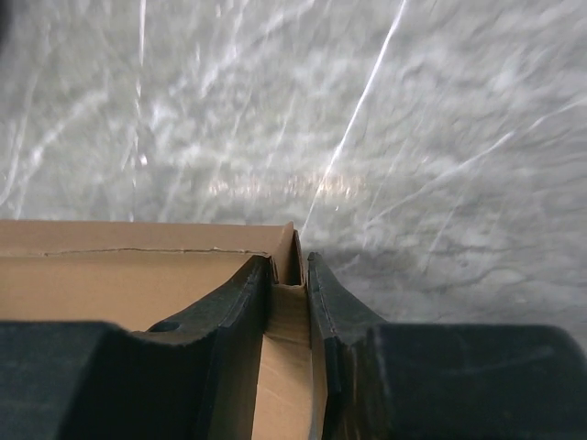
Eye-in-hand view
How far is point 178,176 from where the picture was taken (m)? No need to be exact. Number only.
0.26
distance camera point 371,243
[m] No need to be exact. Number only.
0.21
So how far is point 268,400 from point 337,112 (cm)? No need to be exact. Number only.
16
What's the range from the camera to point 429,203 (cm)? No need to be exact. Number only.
20
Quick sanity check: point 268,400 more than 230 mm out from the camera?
no
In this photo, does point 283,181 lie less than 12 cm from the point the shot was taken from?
no
